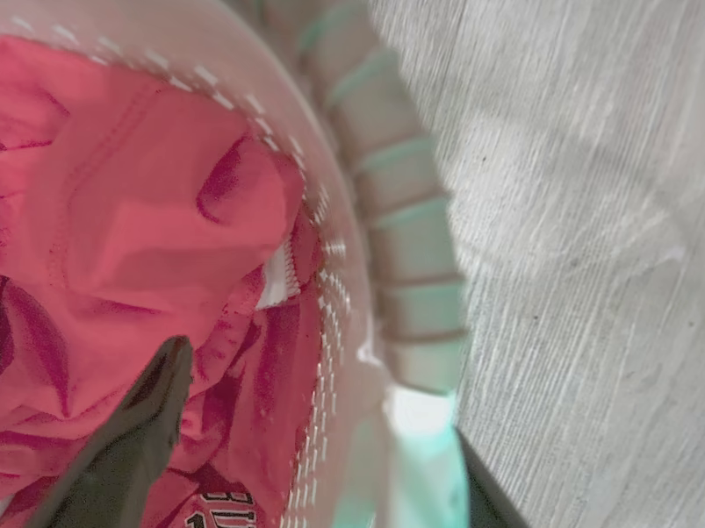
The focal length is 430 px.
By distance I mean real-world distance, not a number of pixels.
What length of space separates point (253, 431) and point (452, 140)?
160mm

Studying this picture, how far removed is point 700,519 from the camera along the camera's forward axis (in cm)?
22.7

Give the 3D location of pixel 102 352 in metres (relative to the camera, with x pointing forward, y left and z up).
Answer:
(0.141, 0.090, -0.031)

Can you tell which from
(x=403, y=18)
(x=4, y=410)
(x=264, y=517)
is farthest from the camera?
(x=403, y=18)

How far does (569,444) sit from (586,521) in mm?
44

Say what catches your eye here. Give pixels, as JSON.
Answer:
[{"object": "jersey", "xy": [63, 227]}]

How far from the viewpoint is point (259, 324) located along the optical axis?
0.550 ft

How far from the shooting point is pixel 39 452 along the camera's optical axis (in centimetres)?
14.7

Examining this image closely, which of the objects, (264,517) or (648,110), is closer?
(264,517)

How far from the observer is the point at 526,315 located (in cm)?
22.3

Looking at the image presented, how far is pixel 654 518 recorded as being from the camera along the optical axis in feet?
0.746

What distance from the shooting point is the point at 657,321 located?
22.2 centimetres

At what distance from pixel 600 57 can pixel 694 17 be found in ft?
0.135

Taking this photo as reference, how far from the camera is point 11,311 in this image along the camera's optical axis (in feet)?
0.456

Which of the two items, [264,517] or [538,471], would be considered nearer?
[264,517]

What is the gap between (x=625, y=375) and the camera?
0.733ft

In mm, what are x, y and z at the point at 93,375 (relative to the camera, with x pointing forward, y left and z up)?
(143, 96, -41)

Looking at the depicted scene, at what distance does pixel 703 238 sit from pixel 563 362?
0.264ft
